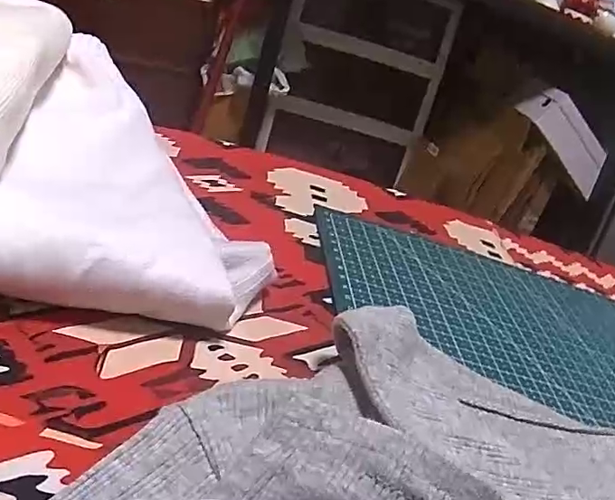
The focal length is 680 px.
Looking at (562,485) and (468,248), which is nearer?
(562,485)

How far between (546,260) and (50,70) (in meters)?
0.368

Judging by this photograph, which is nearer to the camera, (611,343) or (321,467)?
(321,467)

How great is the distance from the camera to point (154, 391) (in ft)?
0.707

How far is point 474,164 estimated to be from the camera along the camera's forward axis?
1.735 meters

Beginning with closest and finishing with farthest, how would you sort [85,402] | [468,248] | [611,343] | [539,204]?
[85,402] < [611,343] < [468,248] < [539,204]

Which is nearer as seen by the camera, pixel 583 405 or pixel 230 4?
pixel 583 405

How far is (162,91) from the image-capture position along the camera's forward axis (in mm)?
1637

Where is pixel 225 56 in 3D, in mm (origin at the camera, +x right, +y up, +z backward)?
(-184, 476, -1596)

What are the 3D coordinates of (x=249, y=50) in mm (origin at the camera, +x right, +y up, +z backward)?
(-127, 490, -1598)

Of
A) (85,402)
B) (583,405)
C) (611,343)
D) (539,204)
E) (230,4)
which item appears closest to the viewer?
(85,402)

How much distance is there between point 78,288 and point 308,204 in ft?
0.706

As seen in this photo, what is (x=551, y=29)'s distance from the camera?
1528 millimetres

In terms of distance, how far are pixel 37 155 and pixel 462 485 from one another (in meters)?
0.220

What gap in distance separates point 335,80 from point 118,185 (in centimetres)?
166.9

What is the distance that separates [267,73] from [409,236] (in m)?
1.185

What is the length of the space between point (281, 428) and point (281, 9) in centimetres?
145.5

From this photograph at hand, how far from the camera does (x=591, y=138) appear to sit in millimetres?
1637

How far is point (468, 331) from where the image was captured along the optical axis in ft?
1.088

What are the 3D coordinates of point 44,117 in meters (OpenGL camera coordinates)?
(-0.130, 0.070, -0.320)

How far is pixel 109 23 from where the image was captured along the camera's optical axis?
1.578 metres

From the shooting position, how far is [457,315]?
343 mm

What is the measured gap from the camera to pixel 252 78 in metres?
1.606
